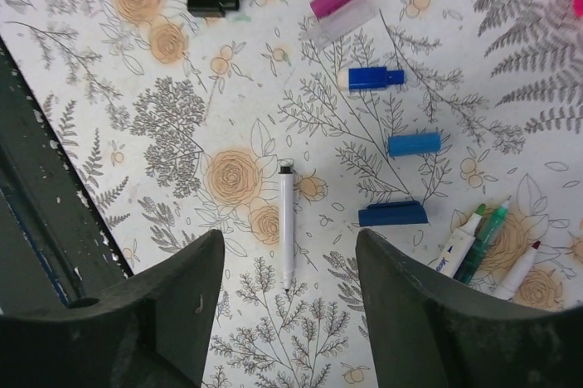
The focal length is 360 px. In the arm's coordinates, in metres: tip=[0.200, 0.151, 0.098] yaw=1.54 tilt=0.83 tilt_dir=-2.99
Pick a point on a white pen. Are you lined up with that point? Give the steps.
White pen: pixel (286, 211)
Going straight down, the gripper lands at: (318, 211)
Gap right in the picture ≈ -0.021 m
Gap up in the picture ≈ -0.001 m
Picture right, in the arm's axes = (cos(yaw), sin(yaw)) = (cos(1.54), sin(1.54)) = (0.031, 1.000)
Picture up, in the arm's axes = (-sin(yaw), cos(yaw)) = (-1.000, 0.031)
Move = gap right · picture right + gap up · picture up = -0.021 · (0.031, 1.000) + (-0.001) · (-1.000, 0.031) = (0.000, -0.021) m
Goal = tip + move = (0.200, 0.151) + (0.000, -0.021) = (0.200, 0.130) m
Distance to move = √(0.000² + (-0.021)²) = 0.021 m
Lined up (within 0.02 m)? 0.021 ≥ 0.02, so no
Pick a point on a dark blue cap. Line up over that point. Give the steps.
Dark blue cap: pixel (366, 77)
Going straight down, the gripper lands at: (318, 211)
Gap right in the picture ≈ 0.031 m
Gap up in the picture ≈ 0.083 m
Picture right, in the arm's axes = (cos(yaw), sin(yaw)) = (cos(1.54), sin(1.54)) = (0.031, 1.000)
Picture up, in the arm's axes = (-sin(yaw), cos(yaw)) = (-1.000, 0.031)
Move = gap right · picture right + gap up · picture up = 0.031 · (0.031, 1.000) + 0.083 · (-1.000, 0.031) = (-0.082, 0.034) m
Goal = tip + move = (0.200, 0.151) + (-0.082, 0.034) = (0.118, 0.185) m
Distance to move = √((-0.082)² + 0.034²) = 0.089 m
Lined up already (within 0.02 m)? 0.089 ≥ 0.02, so no
